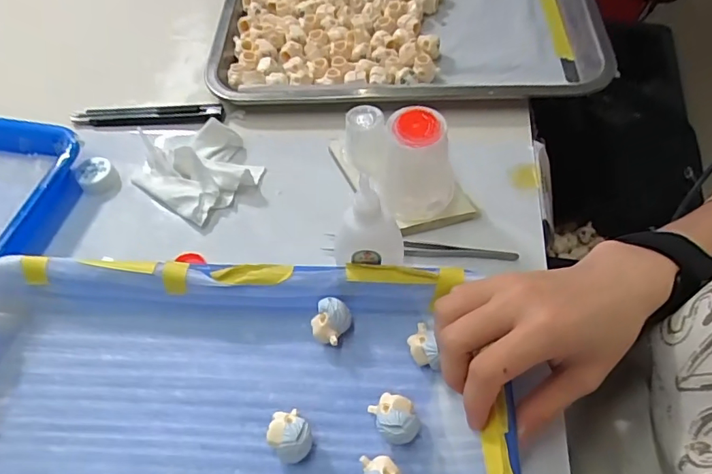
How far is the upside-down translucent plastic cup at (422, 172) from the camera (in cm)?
33.8
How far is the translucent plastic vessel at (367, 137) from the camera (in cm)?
37.3
